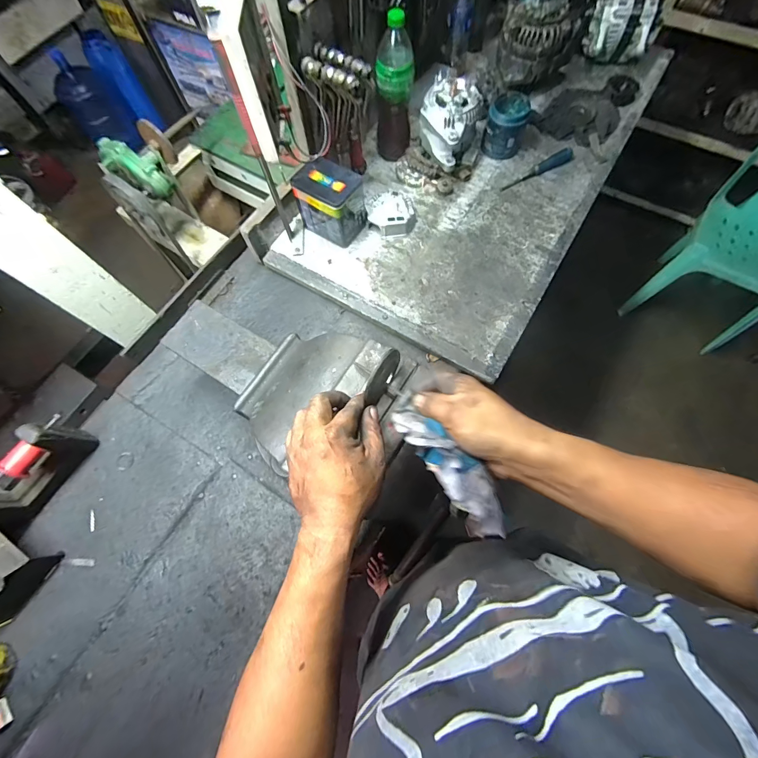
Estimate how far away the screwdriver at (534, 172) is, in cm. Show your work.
Opposite edges: (500, 188), (573, 152)
Physical span parallel to the image plane ≈ 19.7 cm
Span in pixels = √((573 - 500)² + (188 - 152)²) = 81 px
Focal length ≈ 360 px
Depth = focal length · physical span / span in pixels = 360 · 19.7 / 81 = 87.6 cm
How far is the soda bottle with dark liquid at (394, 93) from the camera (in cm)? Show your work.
Opposite edges: (395, 6), (394, 161)
Physical span parallel to the image plane ≈ 33.9 cm
Span in pixels = √((395 - 394)² + (161 - 6)²) = 155 px
Depth = focal length · physical span / span in pixels = 360 · 33.9 / 155 = 78.7 cm
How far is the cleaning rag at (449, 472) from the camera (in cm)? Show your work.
Opposite edges: (406, 400), (503, 537)
Physical span parallel to the image plane ≈ 15.9 cm
Span in pixels = √((503 - 406)² + (537 - 400)²) = 168 px
Depth = focal length · physical span / span in pixels = 360 · 15.9 / 168 = 34.1 cm
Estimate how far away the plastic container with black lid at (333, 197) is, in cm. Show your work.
Opposite edges: (329, 159), (330, 241)
Physical span parallel to the image plane ≈ 18.0 cm
Span in pixels = √((330 - 329)² + (241 - 159)²) = 82 px
Depth = focal length · physical span / span in pixels = 360 · 18.0 / 82 = 79.0 cm
